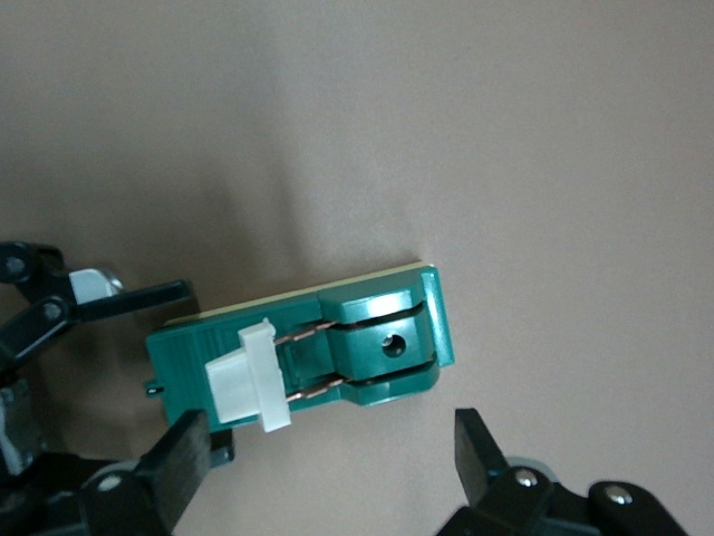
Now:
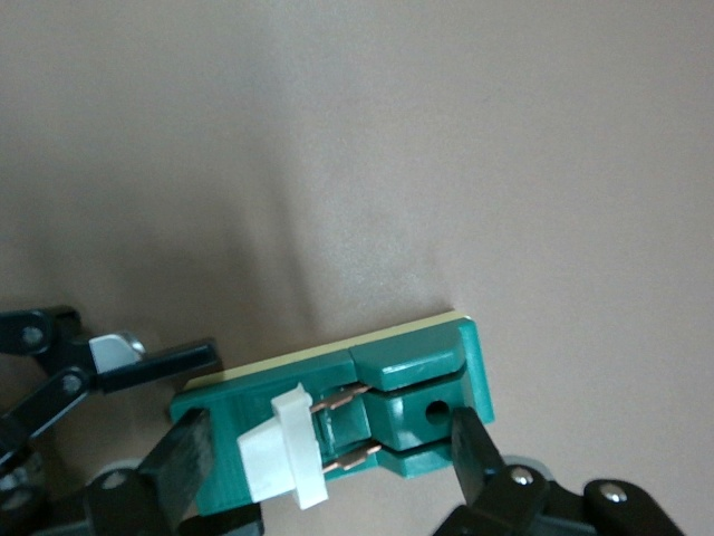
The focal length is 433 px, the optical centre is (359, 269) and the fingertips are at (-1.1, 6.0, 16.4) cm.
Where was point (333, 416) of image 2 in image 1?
[297, 349]
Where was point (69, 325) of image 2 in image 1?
[51, 260]
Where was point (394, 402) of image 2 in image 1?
[353, 335]
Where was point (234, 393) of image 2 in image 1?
[206, 327]
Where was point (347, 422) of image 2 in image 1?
[311, 356]
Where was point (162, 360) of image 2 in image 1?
[137, 294]
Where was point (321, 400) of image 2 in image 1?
[286, 334]
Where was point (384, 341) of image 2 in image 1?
[350, 285]
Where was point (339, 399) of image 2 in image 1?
[302, 332]
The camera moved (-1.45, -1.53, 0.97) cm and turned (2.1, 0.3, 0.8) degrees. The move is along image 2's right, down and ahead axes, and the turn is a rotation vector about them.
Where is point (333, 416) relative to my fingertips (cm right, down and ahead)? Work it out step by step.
In image 1: (297, 349)
Lens distortion: small
With the camera's turn undone = (297, 349) rotated by (-2.1, -0.3, -0.8) degrees = (295, 366)
Shift in y = 366 − 416 = -50 px
Pixels from centre = 366 − 269 = 97 px
Depth = (focal length × move down − pixels from centre × move ahead) / shift = (433 × (-1.53) − 97 × 0.97) / (-50) = (-662.49 − 94.09) / (-50) = -756.58 / (-50) = 15.1 cm
Right of the camera = (x − centre x) × depth / focal length = (333 − 359) × 15.1 / 433 = -0.9 cm
Down from the camera = (y − centre y) × depth / focal length = (416 − 269) × 15.1 / 433 = 5.1 cm
Offset = (right, down, depth) − fingertips = (-0.9, 5.1, 15.1) − (-1.1, 6.0, 16.4) = (0.2, -0.9, -1.3) cm
Would closing now pinch that exact spot? yes
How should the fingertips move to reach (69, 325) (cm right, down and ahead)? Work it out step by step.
In image 1: (51, 260)
Lens distortion: small
With the camera's turn undone = (51, 260) rotated by (-2.1, -0.3, -0.8) degrees = (48, 280)
Shift in y = 280 − 325 = -45 px
Pixels from centre = 280 − 269 = 11 px
Depth = (focal length × move down − pixels from centre × move ahead) / shift = (433 × (-1.53) − 11 × 0.97) / (-45) = (-662.49 − 10.67) / (-45) = -673.16 / (-45) = 15.0 cm
Right of the camera ≈ -10.2 cm
Down from the camera ≈ 2.0 cm
Offset = (right, down, depth) − fingertips = (-10.2, 2.0, 15.0) − (-1.1, 6.0, 16.4) = (-9.1, -4.0, -1.4) cm
Would closing now pinch that exact spot? no
